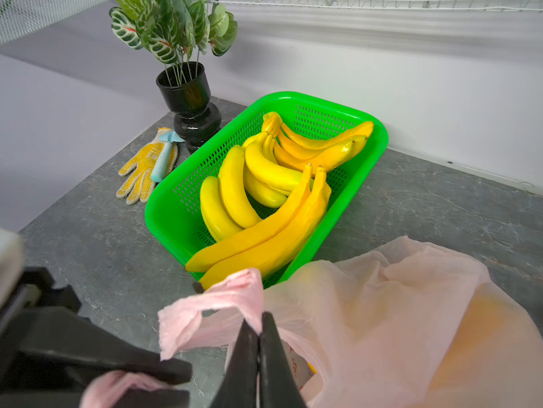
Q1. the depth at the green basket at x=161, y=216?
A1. 34 centimeters

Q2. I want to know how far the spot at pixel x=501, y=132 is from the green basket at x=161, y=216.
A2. 56 centimeters

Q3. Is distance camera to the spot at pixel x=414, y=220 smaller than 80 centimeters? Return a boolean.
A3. True

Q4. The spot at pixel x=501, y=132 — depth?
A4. 39 centimeters

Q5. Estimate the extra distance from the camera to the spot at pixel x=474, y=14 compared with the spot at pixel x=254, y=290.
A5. 23 centimeters

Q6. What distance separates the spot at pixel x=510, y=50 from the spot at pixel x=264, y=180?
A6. 37 centimeters

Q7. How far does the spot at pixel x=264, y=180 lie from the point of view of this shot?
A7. 36 centimeters

